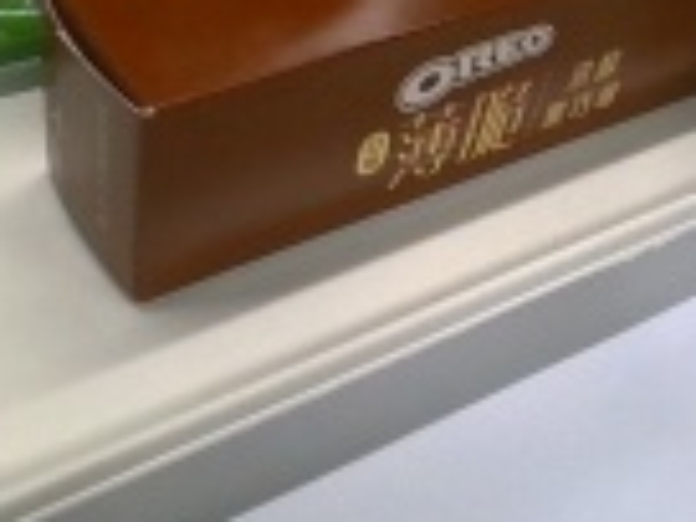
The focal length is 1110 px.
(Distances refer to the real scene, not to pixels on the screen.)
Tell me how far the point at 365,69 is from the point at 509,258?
6.3cm

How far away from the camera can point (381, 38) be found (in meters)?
0.216

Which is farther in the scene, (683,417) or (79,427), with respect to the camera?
(683,417)

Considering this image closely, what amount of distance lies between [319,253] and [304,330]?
0.072 feet

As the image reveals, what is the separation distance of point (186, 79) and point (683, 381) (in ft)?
0.399

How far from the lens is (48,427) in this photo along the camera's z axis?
0.208 metres

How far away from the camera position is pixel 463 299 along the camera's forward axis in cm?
21.1

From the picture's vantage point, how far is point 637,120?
11.64 inches

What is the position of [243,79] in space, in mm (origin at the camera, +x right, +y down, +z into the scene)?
(-20, -34, 203)

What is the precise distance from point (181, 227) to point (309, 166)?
0.030 m

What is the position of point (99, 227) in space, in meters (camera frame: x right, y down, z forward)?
(-0.052, -0.007, 0.229)

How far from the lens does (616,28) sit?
0.852 feet

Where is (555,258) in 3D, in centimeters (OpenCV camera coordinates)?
(4.0, -0.1, 22.3)

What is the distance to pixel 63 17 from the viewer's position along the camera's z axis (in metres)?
0.210

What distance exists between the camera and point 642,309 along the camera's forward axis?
24.7 centimetres

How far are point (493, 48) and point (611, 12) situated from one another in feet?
0.112

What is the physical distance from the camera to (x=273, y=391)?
0.193m

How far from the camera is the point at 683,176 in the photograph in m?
0.284

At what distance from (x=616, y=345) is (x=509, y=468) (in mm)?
42
